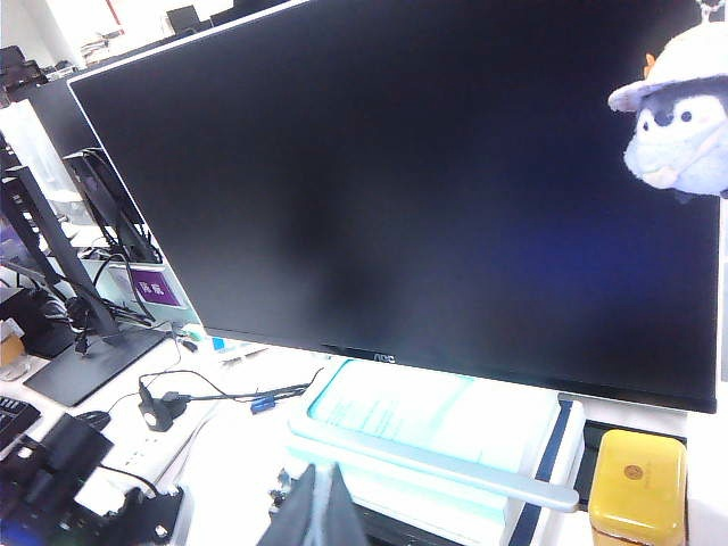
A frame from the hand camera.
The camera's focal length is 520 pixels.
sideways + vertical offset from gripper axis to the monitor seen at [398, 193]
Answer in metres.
Right by 0.023 metres, down by 0.066 metres.
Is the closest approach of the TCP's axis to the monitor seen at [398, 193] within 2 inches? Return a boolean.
false
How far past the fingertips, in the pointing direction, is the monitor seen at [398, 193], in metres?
Approx. 0.288 metres.
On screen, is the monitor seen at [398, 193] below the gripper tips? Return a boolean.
False.
